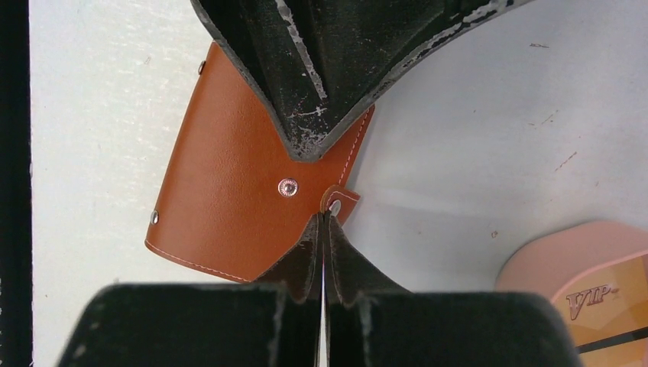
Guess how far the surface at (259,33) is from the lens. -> about 9.6cm
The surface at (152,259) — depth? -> about 17.5cm
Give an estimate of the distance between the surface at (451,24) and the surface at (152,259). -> about 17.6cm
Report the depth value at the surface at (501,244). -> about 19.7cm
